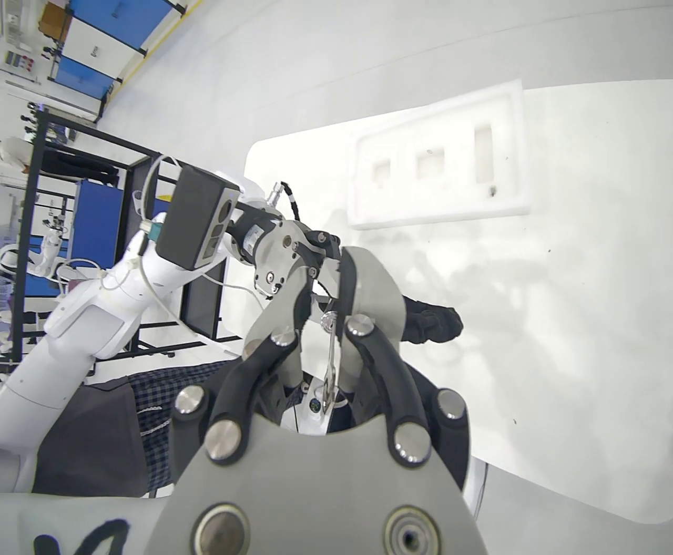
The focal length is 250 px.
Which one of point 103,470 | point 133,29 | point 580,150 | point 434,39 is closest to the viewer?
point 580,150

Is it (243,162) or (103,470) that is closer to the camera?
(103,470)

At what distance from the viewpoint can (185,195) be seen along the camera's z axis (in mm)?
160

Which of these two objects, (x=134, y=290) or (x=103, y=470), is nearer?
(x=134, y=290)

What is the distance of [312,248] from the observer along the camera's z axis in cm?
22.0

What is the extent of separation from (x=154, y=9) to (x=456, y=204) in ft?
15.327

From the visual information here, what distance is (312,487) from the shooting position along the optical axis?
0.051m

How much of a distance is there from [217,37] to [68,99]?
12.279ft

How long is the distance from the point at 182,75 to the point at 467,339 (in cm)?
364.0

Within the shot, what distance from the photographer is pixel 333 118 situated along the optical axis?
4.545 ft

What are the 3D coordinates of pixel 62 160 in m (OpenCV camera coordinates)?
(-3.743, -1.548, 3.308)

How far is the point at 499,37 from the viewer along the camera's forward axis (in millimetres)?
914

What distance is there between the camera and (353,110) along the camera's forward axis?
1.310 m

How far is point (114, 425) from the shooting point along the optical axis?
624 millimetres

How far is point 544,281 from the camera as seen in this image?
0.354 metres

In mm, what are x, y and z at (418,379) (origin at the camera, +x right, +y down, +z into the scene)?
(29, 35, 79)

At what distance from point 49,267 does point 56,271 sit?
0.074m

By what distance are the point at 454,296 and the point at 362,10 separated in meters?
1.766

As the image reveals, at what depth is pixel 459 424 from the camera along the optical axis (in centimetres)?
6.3

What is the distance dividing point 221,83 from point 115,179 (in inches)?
112.10

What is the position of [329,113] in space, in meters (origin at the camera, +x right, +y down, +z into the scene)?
(0.016, -0.886, 1.402)

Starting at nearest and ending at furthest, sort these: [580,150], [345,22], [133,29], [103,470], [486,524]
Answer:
[580,150] → [103,470] → [486,524] → [345,22] → [133,29]

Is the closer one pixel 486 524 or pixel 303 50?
pixel 486 524
